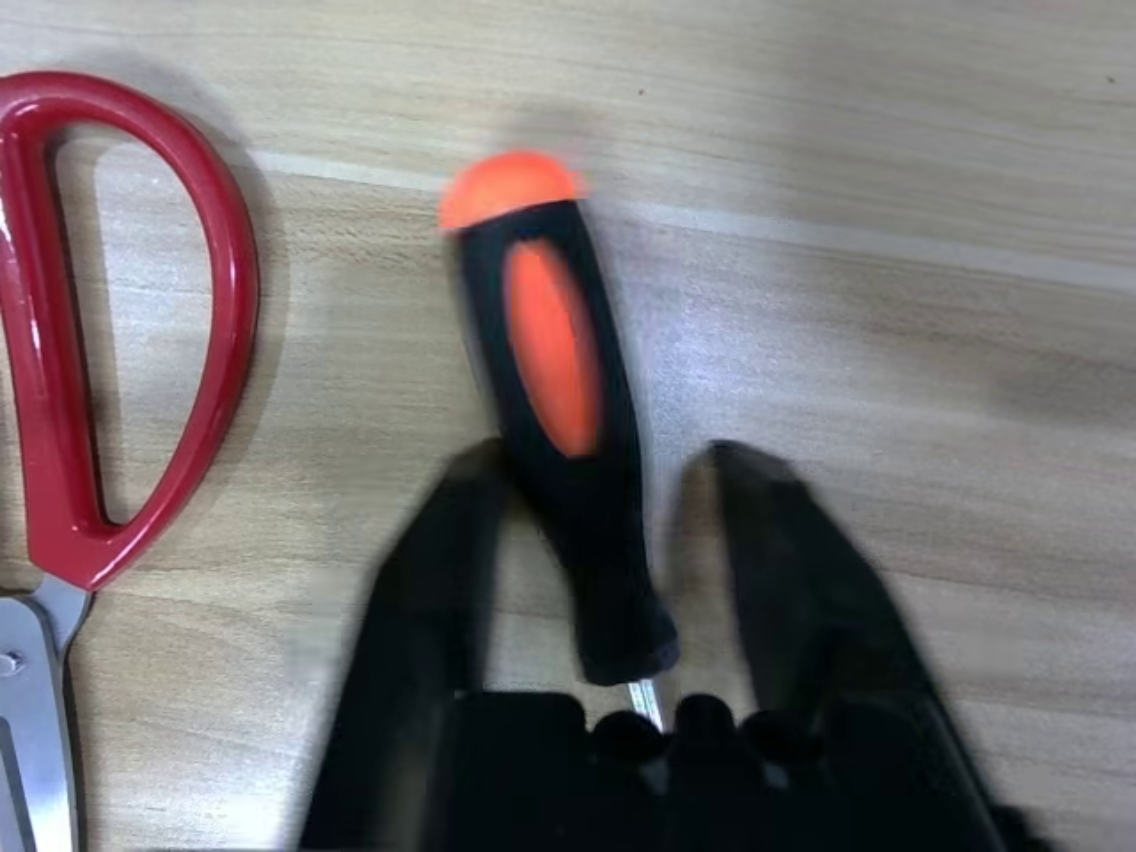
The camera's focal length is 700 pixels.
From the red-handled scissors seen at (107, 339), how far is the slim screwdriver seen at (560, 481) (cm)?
Roughly 8.2 centimetres
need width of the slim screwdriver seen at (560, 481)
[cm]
Roughly 2.0 centimetres
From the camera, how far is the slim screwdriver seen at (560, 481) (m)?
Roughly 0.104 metres
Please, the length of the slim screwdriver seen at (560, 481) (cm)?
Roughly 8.2 centimetres
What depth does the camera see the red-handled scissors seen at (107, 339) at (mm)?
Roughly 119 millimetres
